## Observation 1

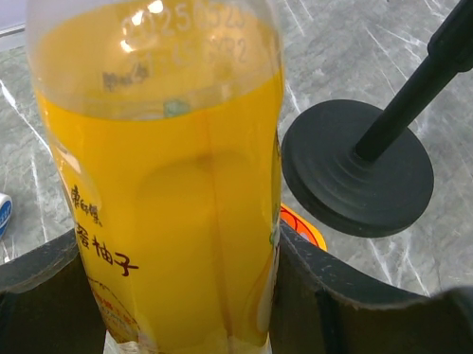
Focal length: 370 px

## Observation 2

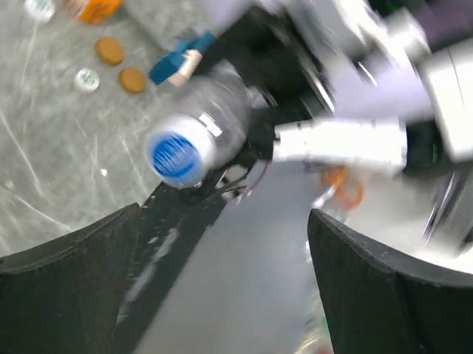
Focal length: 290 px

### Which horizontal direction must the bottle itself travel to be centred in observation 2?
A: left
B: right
B

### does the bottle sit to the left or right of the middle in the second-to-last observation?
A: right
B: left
B

